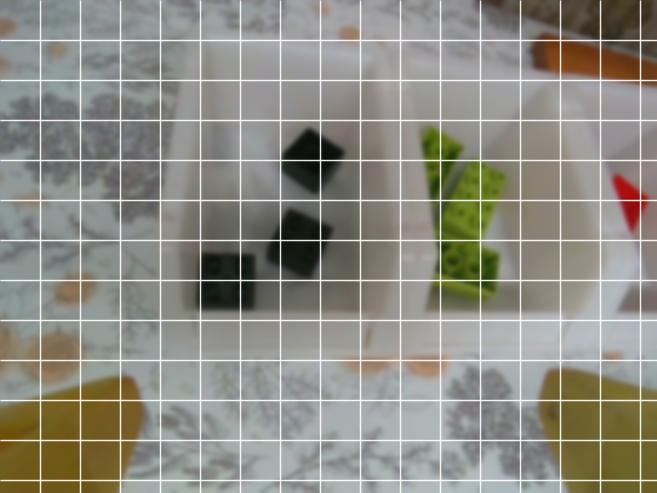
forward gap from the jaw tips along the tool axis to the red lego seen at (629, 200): 0.230 metres
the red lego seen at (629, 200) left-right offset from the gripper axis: 0.233 metres right
